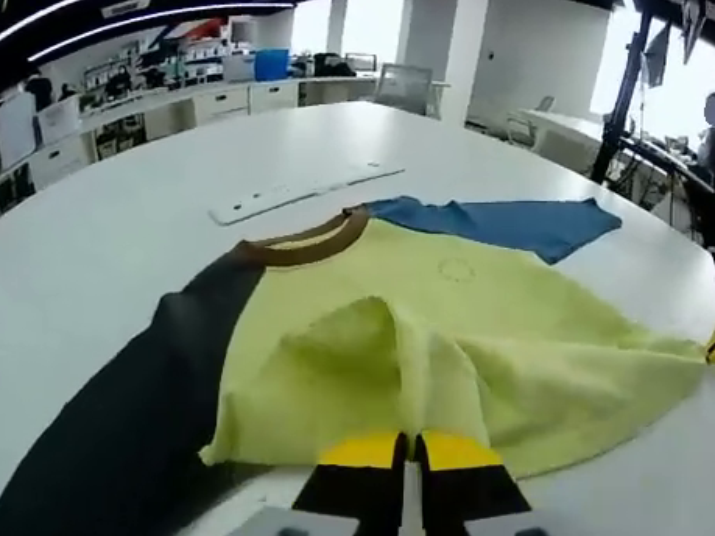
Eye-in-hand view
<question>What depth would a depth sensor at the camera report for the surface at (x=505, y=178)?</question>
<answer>20.0 inches</answer>
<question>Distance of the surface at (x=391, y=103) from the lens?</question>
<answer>103.1 inches</answer>
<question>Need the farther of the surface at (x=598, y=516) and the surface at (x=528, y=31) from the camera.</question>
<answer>the surface at (x=528, y=31)</answer>
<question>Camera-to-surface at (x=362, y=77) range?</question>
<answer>101.0 inches</answer>
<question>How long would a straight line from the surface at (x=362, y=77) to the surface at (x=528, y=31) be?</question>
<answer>112.4 inches</answer>
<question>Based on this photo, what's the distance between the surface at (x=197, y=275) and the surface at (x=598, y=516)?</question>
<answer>13.5 inches</answer>
